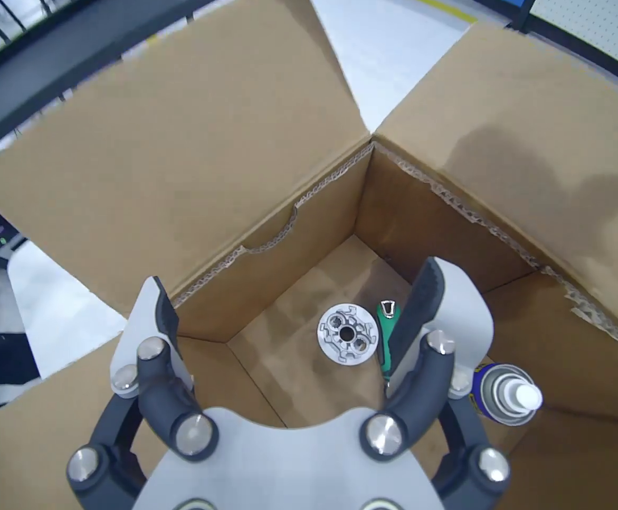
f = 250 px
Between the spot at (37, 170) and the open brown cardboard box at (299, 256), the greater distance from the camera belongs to the open brown cardboard box at (299, 256).
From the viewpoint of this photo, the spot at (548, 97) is 16.0 centimeters away.
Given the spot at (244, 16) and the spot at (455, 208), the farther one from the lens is the spot at (455, 208).
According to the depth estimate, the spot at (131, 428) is 7.3 centimeters from the camera.
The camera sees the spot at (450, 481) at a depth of 6.3 centimeters.
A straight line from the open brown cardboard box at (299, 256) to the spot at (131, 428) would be 20.8 centimeters long.
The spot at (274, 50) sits 15.6 centimeters from the camera.
